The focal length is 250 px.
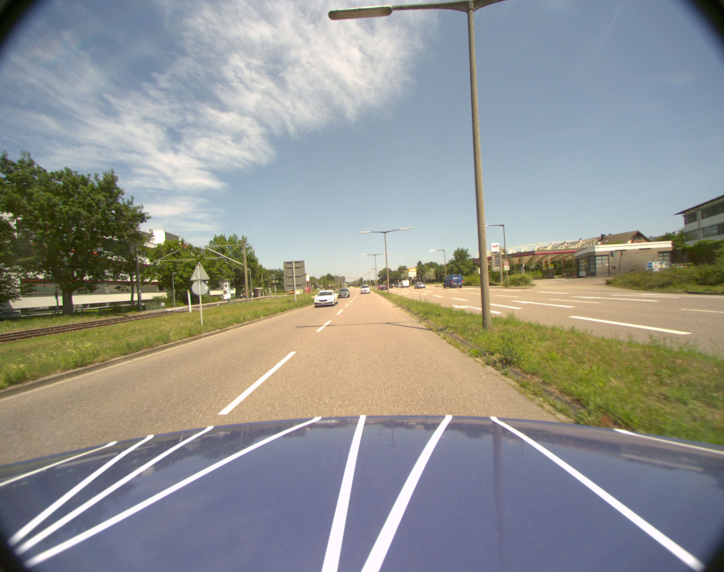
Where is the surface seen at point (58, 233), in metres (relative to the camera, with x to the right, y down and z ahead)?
(-24.16, -4.39, 20.13)

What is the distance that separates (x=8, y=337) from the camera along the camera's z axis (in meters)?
14.2

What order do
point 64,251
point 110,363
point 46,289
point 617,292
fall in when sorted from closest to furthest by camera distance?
point 110,363 < point 617,292 < point 64,251 < point 46,289

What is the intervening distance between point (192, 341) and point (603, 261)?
4853cm

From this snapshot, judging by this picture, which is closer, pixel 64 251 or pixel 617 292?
pixel 617 292

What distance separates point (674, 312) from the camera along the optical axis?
9283 millimetres

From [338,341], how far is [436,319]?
4152mm

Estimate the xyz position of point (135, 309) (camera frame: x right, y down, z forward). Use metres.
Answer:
(-26.06, 2.40, 29.08)

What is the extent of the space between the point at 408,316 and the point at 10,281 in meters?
38.0

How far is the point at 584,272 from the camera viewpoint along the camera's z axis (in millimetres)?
40701

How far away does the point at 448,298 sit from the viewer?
2273 centimetres

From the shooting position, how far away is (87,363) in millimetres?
5632

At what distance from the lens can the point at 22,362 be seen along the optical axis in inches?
227

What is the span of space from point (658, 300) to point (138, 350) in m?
21.6

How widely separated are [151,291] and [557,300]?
5966cm

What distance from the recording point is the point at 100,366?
567 cm

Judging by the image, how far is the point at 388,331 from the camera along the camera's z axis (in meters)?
9.23

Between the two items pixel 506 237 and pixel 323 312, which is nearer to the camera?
pixel 323 312

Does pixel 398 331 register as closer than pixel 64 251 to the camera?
Yes

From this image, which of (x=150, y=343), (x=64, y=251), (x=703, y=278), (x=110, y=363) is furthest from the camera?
(x=64, y=251)

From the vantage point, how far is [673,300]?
482 inches

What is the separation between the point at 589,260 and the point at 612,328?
38.7 m

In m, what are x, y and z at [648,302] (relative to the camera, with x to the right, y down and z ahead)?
(13.68, 0.63, 12.22)
